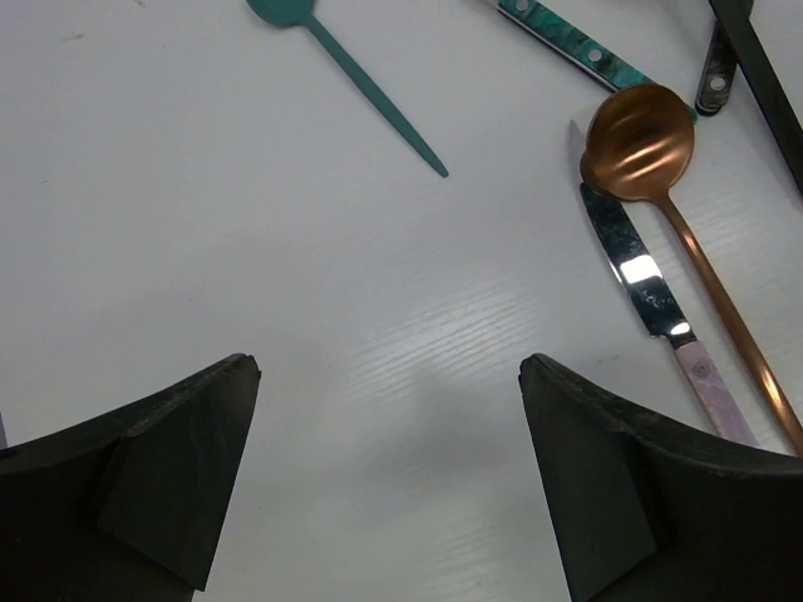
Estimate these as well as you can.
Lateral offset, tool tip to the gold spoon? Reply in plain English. With respect to the gripper tips, the lateral displacement of the gold spoon is 0.111 m right.
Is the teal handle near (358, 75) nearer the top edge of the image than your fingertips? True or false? True.
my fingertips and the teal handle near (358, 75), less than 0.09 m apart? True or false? False.
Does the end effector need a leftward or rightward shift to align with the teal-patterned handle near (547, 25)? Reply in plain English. To line up with the teal-patterned handle near (547, 25), the gripper must shift right.
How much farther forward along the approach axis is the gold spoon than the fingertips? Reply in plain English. Along the gripper's pointing direction, the gold spoon lies ahead of the fingertips by 0.111 m.
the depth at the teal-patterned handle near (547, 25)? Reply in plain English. Seen from the camera, the teal-patterned handle near (547, 25) lies at a depth of 0.242 m.
